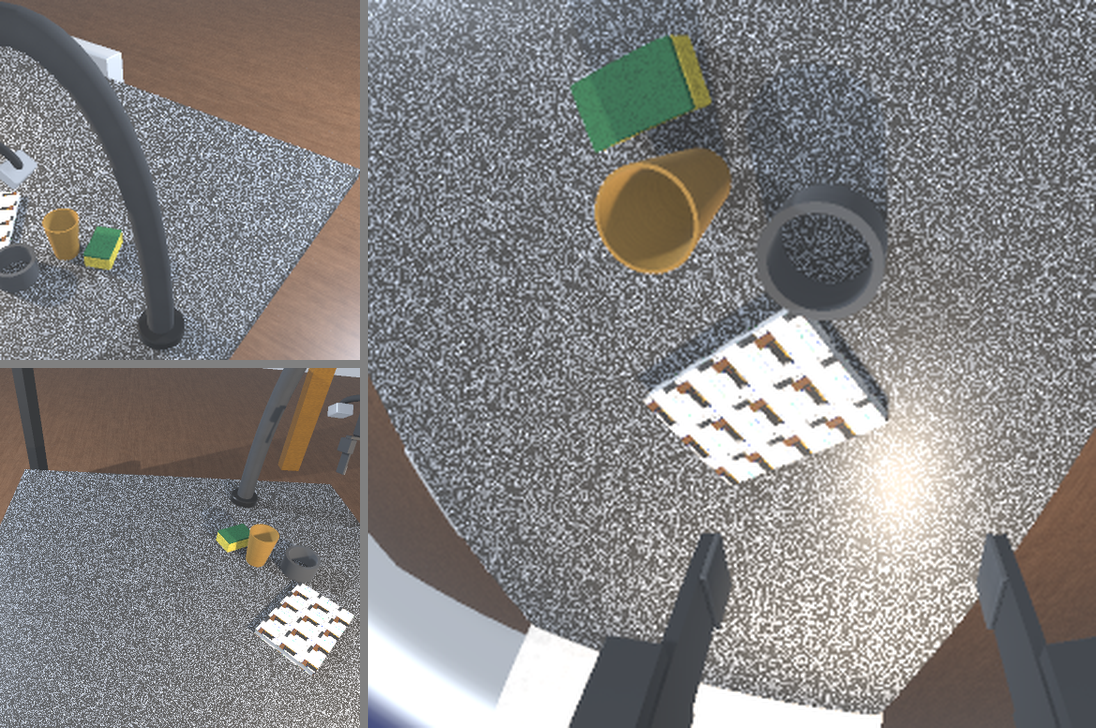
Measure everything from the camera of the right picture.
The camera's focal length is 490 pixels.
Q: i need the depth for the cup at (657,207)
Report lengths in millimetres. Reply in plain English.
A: The distance between the lens and the cup at (657,207) is 367mm.
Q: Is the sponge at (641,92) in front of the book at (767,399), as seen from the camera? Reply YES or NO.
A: YES.
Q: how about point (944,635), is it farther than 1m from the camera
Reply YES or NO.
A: NO.
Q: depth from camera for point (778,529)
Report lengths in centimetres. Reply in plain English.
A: The estimated depth of point (778,529) from the camera is 62cm.
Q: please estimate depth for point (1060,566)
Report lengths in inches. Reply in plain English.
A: The depth of point (1060,566) is 57in.
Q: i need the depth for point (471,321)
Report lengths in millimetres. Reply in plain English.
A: Point (471,321) is at a depth of 565mm.
